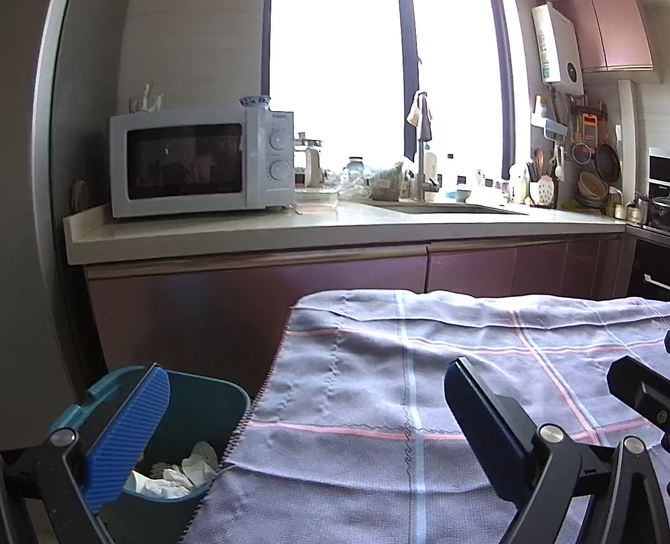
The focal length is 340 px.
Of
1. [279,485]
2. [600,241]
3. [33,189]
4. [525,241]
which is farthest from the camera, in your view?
[600,241]

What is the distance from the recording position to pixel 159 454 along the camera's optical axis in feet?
1.256

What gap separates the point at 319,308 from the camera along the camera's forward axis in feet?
1.464

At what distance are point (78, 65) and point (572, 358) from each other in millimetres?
983

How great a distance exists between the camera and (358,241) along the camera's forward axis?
0.682 m

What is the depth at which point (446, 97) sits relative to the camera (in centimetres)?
148.0

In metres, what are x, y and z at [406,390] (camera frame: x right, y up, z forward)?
(0.064, -0.104, 0.286)

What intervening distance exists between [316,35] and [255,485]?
1482 millimetres

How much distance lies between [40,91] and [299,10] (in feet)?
3.805

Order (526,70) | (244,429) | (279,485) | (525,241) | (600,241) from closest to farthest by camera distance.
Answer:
(279,485), (244,429), (525,241), (600,241), (526,70)

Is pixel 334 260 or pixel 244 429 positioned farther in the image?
pixel 334 260

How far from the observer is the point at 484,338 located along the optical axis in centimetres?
38.4

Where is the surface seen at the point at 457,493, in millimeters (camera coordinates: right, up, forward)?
(81, -140, 175)

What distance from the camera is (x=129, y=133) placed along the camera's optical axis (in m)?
0.626

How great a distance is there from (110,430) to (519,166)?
6.587 feet

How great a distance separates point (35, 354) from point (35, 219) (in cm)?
23.4

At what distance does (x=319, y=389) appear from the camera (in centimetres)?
28.3

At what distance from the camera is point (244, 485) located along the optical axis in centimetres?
17.6

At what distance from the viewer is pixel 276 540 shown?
0.142 m

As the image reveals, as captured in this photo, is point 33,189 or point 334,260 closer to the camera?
point 33,189

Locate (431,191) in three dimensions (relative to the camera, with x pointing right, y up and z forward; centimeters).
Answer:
(38.6, 31.5, 130.3)

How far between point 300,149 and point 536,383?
3.151 feet
